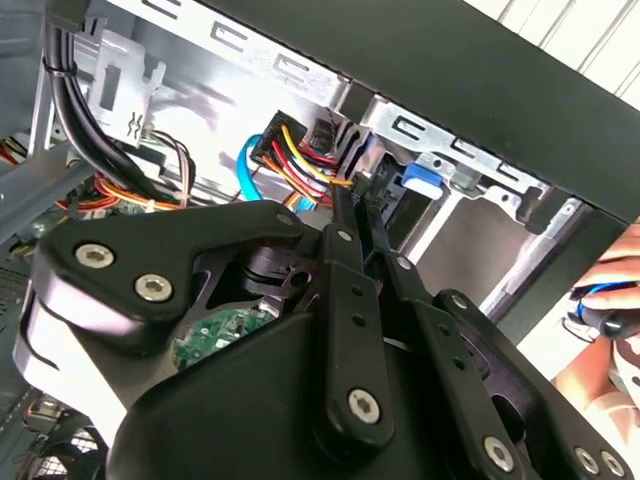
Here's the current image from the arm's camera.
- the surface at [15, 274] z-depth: 30.6 cm
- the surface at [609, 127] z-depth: 14.3 cm
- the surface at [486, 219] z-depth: 24.3 cm
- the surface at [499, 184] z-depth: 16.8 cm
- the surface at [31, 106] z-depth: 26.7 cm
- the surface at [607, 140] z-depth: 14.5 cm
